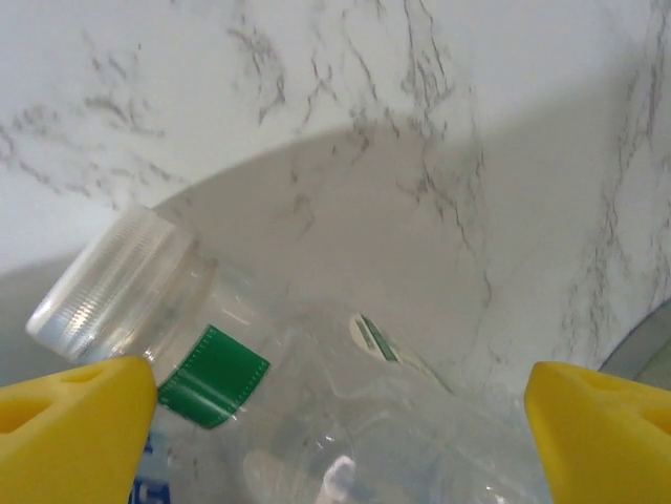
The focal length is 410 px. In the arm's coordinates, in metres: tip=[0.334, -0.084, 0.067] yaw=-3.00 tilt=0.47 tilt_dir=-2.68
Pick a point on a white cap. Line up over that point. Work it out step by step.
White cap: at (117, 278)
Going straight down, the gripper lands at: (269, 282)
Offset right in the picture: about -0.044 m
Offset up in the picture: about 0.015 m
Picture right, in the arm's axes = (cos(yaw), sin(yaw)) = (cos(-3.00), sin(-3.00)) = (-0.990, -0.141)
Picture up, in the arm's axes = (-sin(yaw), cos(yaw)) = (0.141, -0.990)
Move = offset right * picture right + offset up * picture up = -0.044 * (-0.990, -0.141) + 0.015 * (0.141, -0.990) = (0.046, -0.009) m
Goal = tip + move = (0.334, -0.084) + (0.046, -0.009) = (0.380, -0.093) m
Length of the move = sqrt(0.046^2 + (-0.009)^2) = 0.047 m
Already lined up (within 0.02 m)? 0.047 >= 0.02, so no
